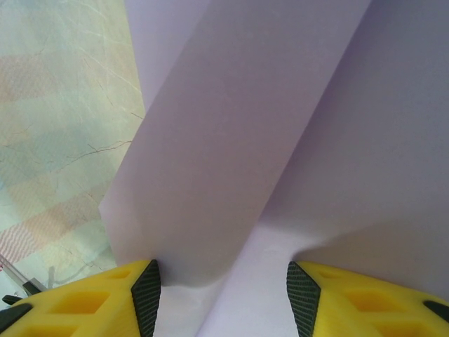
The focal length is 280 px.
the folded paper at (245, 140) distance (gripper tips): 0.046 m
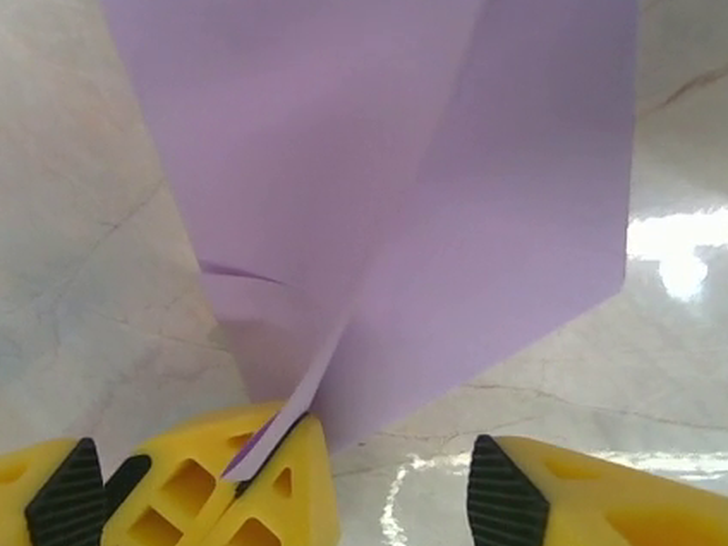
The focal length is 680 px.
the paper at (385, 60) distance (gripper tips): 0.074 m
